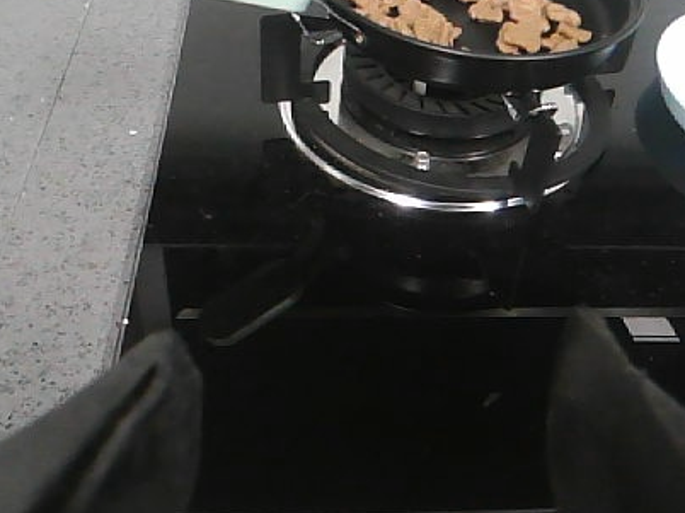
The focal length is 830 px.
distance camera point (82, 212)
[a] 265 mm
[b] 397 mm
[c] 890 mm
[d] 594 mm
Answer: [b]
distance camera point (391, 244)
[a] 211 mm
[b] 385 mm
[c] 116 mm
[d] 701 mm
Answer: [b]
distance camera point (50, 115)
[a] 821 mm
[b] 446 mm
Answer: [b]
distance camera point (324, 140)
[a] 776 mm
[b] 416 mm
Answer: [b]
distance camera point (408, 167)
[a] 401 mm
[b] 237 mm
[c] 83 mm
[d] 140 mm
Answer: [a]
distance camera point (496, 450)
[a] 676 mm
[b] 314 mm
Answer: [b]
